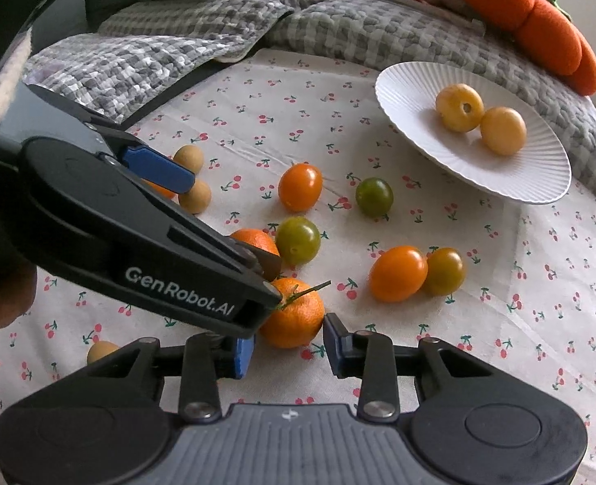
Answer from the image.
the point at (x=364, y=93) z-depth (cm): 31
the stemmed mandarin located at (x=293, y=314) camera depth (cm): 13
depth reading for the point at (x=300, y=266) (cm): 20
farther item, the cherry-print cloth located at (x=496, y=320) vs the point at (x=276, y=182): point at (x=276, y=182)
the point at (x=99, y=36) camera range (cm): 43
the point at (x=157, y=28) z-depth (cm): 41
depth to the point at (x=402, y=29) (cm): 30
